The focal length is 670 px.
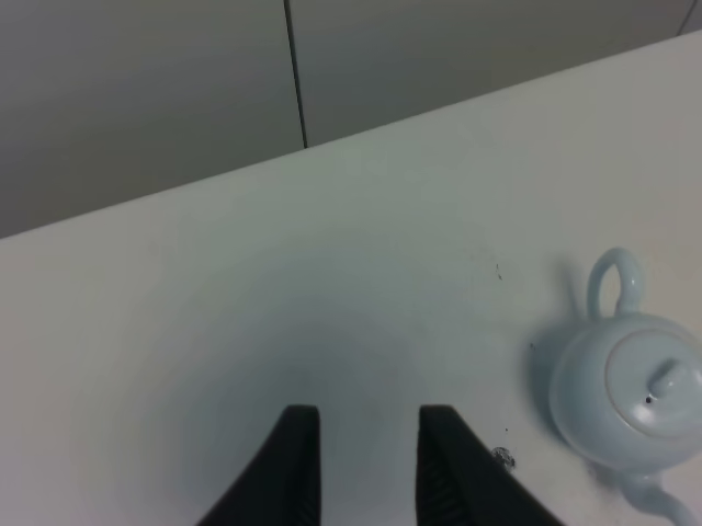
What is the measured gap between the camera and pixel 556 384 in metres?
0.318

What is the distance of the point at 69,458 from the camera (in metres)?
0.335

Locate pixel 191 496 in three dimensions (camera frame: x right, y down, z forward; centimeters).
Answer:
(-7.8, 11.7, 33.1)

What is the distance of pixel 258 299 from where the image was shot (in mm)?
367

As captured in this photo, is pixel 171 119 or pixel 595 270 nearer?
pixel 595 270

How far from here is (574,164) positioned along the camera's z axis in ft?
1.332

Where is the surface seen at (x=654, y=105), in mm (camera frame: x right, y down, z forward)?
(191, -97, 424)

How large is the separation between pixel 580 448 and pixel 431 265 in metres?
0.125

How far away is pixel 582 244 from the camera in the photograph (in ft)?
1.274

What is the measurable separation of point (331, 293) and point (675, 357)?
0.566 ft

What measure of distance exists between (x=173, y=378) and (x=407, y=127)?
0.658 feet

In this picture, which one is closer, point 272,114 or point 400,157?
point 400,157

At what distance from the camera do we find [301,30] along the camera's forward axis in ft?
1.636

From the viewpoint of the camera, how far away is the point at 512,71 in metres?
0.634

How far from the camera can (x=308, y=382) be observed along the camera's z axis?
35.3cm

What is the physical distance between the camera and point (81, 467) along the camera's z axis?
1.095ft

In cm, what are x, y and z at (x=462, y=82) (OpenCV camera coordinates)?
(10.4, -16.4, 62.2)

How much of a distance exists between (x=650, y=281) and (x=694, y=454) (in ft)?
0.415

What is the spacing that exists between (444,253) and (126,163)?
11.90 inches

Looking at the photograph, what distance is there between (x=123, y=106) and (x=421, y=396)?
1.029 feet
